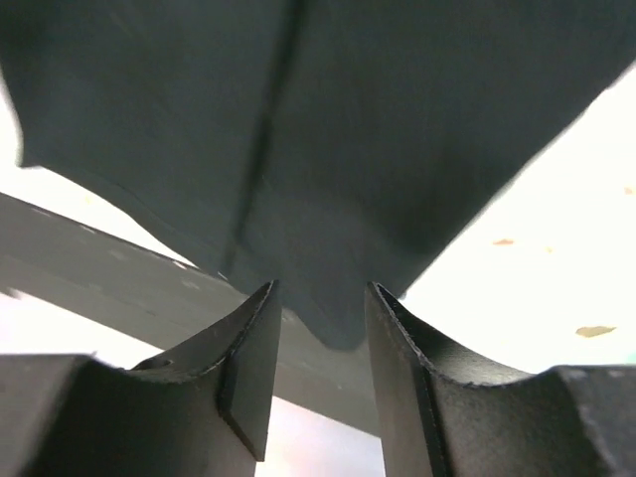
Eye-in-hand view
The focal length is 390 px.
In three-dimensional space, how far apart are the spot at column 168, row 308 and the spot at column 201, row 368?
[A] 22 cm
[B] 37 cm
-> A
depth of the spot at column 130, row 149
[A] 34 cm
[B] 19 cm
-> B
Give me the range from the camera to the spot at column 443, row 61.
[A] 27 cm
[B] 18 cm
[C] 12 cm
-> C
